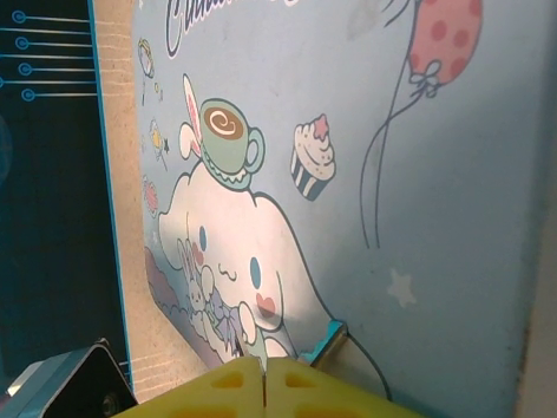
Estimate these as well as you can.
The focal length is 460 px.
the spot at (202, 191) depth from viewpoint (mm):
133
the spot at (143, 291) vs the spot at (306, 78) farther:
spot at (143, 291)
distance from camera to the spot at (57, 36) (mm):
668
